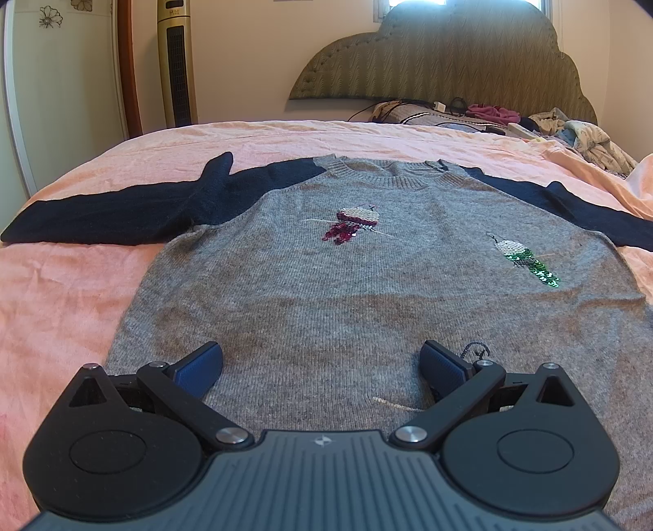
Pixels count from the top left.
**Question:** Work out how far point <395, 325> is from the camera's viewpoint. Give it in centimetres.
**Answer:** 15.5 cm.

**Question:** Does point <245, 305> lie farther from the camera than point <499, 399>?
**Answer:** Yes.

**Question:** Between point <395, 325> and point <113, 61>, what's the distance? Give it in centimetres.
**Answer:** 151.8 cm.

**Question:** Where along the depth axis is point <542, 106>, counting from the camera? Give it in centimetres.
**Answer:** 122.1 cm.

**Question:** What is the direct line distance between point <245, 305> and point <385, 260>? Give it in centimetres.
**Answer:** 9.5 cm.

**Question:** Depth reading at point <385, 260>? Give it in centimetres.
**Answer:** 19.9 cm.

